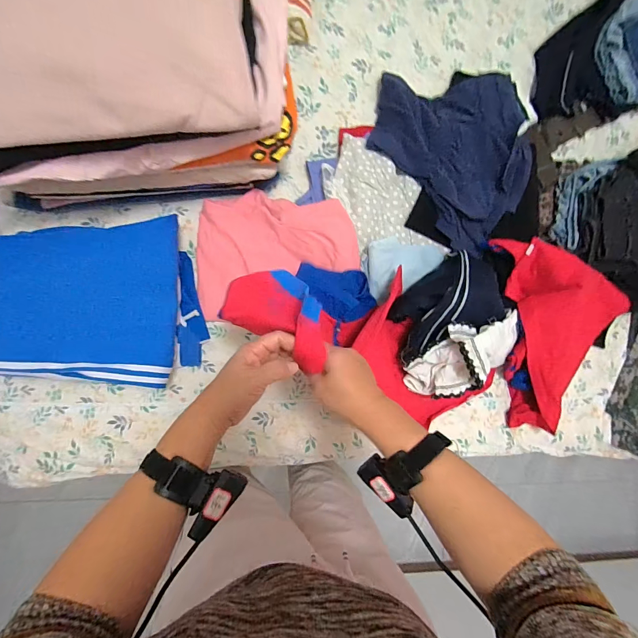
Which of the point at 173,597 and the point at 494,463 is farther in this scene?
the point at 494,463

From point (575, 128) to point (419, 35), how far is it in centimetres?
42.2

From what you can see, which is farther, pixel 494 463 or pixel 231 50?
pixel 494 463

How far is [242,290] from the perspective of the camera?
44.8cm

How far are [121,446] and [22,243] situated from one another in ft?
1.410

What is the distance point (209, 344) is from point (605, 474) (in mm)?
1456

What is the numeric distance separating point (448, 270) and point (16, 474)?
968mm

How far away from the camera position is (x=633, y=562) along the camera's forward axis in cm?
141.9

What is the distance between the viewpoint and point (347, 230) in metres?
0.685

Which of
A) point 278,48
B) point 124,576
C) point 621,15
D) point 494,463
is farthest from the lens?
point 494,463

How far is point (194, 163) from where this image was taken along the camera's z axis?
558mm

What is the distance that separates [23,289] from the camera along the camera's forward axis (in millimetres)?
606

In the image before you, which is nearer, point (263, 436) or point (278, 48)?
point (278, 48)

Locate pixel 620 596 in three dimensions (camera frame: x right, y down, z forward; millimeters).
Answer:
(1275, 1175, 1435)

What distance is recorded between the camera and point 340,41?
761 mm

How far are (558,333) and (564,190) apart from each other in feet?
1.068

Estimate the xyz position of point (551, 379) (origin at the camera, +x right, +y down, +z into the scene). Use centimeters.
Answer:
(48.8, 12.6, 71.2)

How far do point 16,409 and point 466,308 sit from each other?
92.0 centimetres

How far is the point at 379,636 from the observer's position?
9.30 inches

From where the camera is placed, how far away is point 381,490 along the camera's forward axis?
0.393m

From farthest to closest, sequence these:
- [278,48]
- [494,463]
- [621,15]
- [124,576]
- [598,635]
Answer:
[494,463]
[621,15]
[278,48]
[124,576]
[598,635]

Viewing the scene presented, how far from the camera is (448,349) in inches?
25.15

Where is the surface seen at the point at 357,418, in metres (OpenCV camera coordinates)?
(0.044, 0.113, 0.387)
